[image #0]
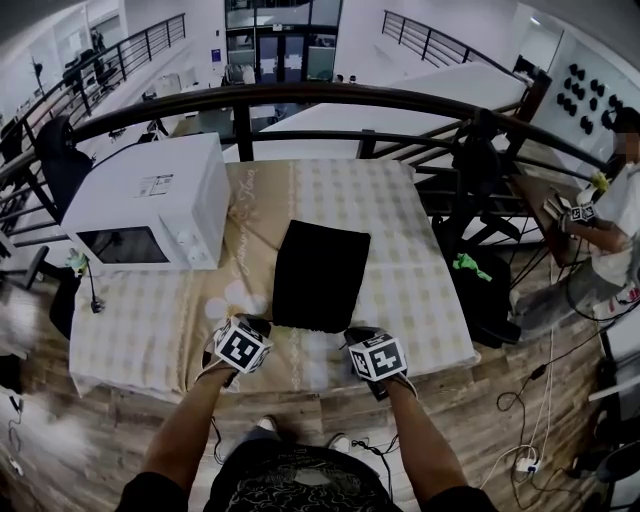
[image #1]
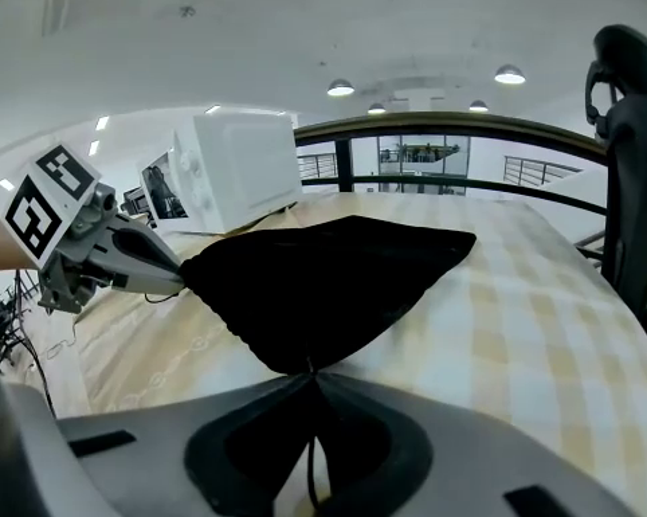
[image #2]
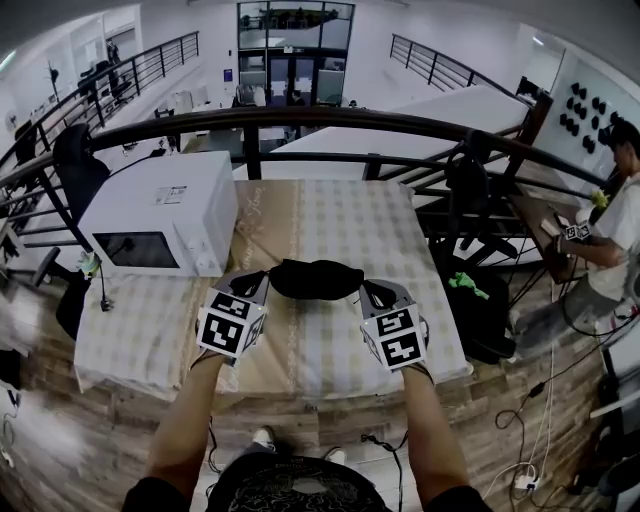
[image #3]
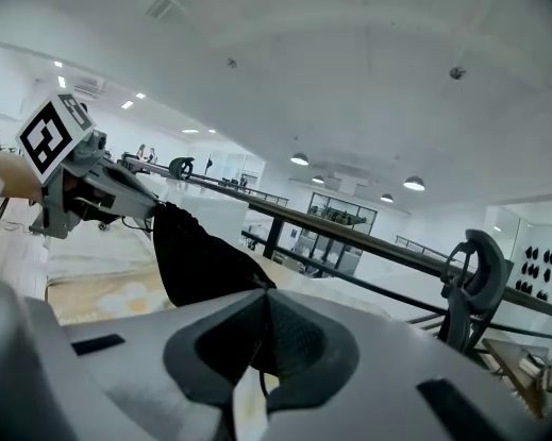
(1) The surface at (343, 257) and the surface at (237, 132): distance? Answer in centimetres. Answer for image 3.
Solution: Somewhere around 653.7 cm.
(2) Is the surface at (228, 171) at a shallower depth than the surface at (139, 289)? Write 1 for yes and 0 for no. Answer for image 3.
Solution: 0
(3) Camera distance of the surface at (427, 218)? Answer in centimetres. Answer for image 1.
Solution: Roughly 39.3 cm from the viewpoint.
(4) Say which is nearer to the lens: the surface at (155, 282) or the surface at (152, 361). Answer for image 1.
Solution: The surface at (152, 361) is nearer.
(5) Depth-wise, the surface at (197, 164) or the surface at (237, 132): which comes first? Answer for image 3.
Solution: The surface at (237, 132) is closer.
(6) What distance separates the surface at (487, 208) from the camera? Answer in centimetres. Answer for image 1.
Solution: I'd say 43.1 cm.
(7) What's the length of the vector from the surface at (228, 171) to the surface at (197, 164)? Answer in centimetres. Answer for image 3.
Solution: My estimate is 152.7 cm.
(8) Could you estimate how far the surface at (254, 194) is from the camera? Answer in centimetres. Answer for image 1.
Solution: 43.9 cm, roughly.
